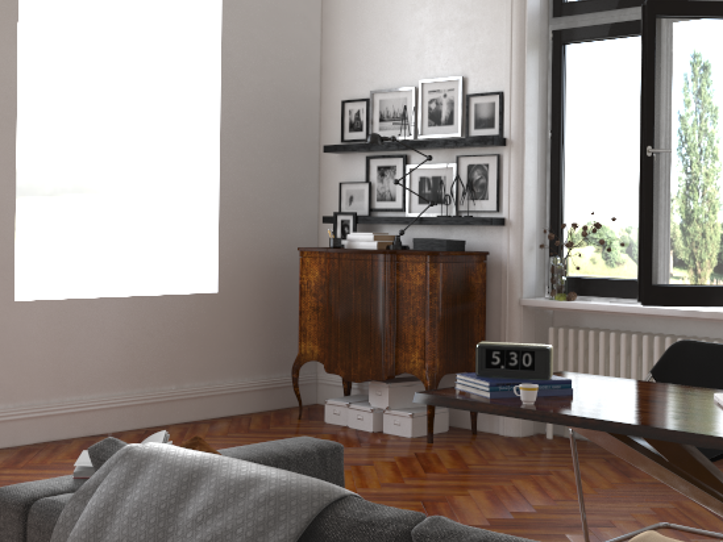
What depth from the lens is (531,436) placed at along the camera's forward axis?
779 centimetres

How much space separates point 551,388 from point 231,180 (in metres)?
4.31

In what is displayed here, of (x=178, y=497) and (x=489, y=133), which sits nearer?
(x=178, y=497)

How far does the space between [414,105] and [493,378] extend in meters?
4.15

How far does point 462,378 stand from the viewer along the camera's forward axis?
443 cm

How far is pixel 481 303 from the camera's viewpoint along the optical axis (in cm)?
774

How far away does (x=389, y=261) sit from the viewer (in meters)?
7.54

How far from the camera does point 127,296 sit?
24.8 ft

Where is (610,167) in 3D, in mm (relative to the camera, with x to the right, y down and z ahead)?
(1582, -663, 7566)

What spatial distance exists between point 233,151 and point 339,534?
596cm

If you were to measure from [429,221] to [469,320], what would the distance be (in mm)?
762

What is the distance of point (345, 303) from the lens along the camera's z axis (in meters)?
7.77

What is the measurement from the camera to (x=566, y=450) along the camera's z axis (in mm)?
7325

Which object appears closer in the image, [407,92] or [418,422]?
[418,422]

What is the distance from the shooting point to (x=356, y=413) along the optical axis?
7876 mm

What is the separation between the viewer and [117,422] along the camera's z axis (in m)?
7.53

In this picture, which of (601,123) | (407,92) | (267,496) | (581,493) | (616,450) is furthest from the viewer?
(407,92)

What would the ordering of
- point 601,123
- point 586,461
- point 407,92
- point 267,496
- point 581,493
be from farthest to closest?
point 407,92 → point 601,123 → point 586,461 → point 581,493 → point 267,496

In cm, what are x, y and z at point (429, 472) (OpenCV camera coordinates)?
(37, 112, 655)

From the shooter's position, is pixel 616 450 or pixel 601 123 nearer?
pixel 616 450

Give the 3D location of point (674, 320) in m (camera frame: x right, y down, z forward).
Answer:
(1.93, 0.30, 7.41)

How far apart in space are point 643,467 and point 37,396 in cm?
416

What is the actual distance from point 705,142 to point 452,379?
7.76 ft
